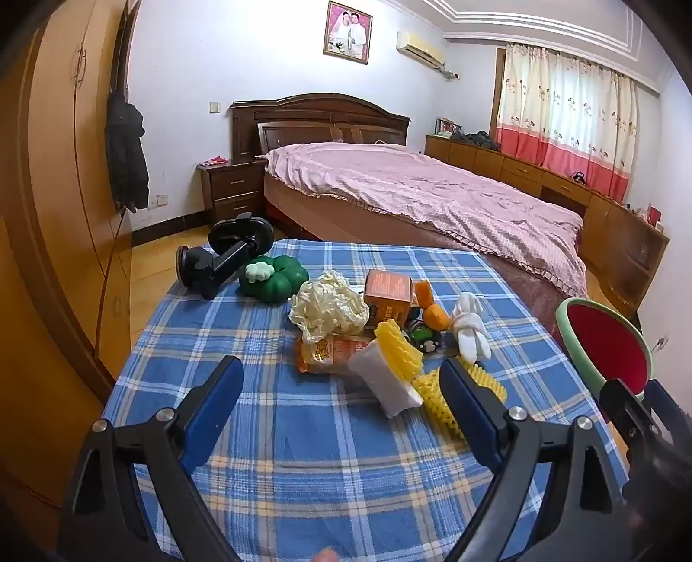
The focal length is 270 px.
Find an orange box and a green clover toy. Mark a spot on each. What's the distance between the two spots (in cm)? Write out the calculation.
Orange box: pixel (388, 291), depth ≈ 26.9 cm
Green clover toy: pixel (270, 279), depth ≈ 33.2 cm
Gap in the image plane ≈ 13.9 cm
Depth gap = 33.2 - 26.9 = 6.3 cm
Straight-line distance = sqrt(gap in the image plane^2 + depth gap^2) = sqrt(13.9^2 + 6.3^2) = 15.3 cm
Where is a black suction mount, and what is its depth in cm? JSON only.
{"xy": [241, 238], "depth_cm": 39.7}
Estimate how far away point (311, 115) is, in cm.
200.8
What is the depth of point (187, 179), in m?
1.673
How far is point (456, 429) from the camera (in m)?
0.196
